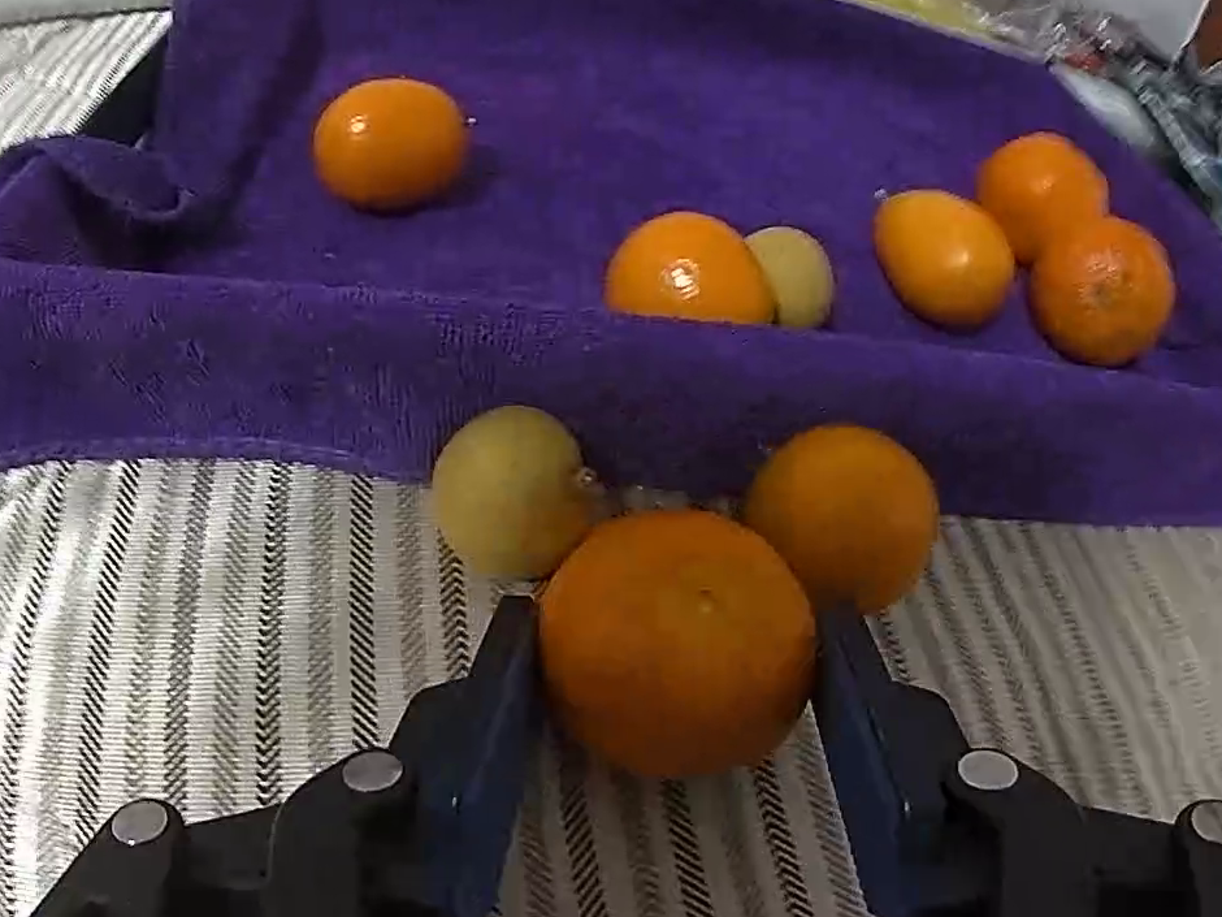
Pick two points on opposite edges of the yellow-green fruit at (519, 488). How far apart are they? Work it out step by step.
Actual size ≈ 2.7 cm
Endpoints: (448, 546), (576, 444)
Apparent size = √((576 − 448)² + (546 − 444)²) = 164 px
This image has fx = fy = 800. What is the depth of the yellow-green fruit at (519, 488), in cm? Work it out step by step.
Depth = focal length × actual size ÷ apparent size = 800 × 2.7 ÷ 164 = 13.2 cm
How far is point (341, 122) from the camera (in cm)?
16.4
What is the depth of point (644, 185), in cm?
21.4
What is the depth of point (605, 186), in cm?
20.8
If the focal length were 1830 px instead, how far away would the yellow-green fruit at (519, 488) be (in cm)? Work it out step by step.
Depth = focal length × actual size ÷ apparent size = 1830 × 2.7 ÷ 164 = 30.1 cm
